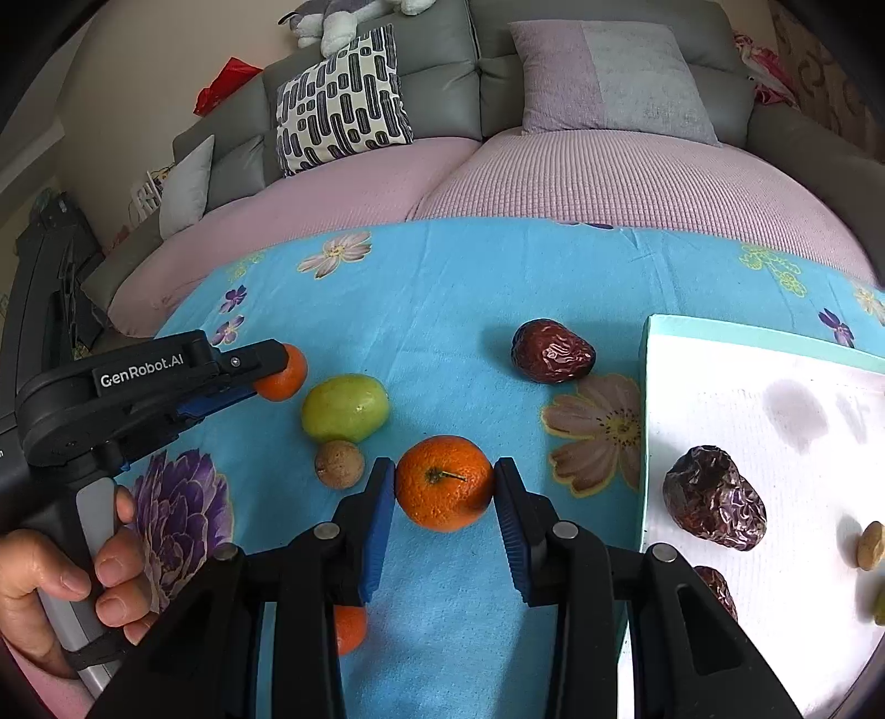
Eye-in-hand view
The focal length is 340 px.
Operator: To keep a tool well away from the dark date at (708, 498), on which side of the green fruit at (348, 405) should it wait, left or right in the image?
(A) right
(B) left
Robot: (B) left
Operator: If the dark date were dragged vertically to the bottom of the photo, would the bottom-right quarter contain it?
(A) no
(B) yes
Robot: (B) yes
